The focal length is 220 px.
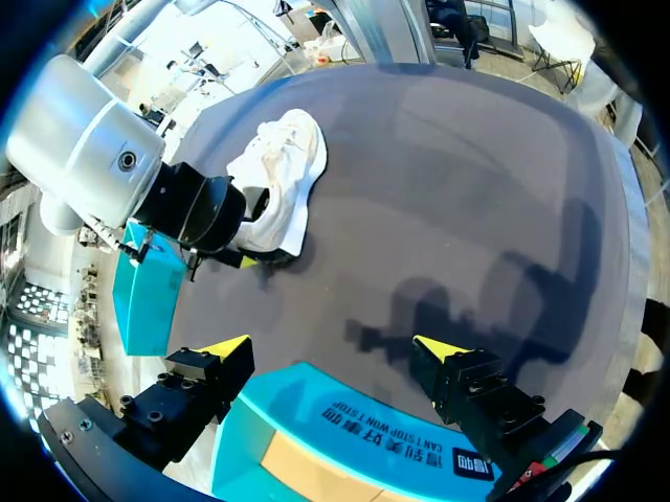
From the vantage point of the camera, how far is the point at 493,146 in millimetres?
244

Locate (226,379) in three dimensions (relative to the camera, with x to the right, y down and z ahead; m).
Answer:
(-0.044, 0.051, 0.073)

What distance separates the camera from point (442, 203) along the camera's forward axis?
0.872 ft

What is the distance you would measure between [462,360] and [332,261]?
0.822 ft

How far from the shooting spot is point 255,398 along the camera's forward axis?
0.168 m

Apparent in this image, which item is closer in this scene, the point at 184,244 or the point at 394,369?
the point at 184,244

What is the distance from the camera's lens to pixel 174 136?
1.132 meters

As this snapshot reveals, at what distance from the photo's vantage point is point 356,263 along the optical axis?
0.298 meters

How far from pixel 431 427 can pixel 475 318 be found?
148 mm

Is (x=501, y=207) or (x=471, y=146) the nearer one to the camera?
(x=501, y=207)

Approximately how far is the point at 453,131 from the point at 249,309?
0.457 metres

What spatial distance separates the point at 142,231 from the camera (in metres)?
0.516

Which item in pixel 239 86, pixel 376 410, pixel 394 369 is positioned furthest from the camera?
pixel 239 86

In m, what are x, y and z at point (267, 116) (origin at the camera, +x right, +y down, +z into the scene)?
(-0.174, -0.373, 0.488)

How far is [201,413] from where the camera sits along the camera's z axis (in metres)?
0.048

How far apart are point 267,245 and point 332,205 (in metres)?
0.115

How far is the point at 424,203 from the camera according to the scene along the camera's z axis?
27.6cm
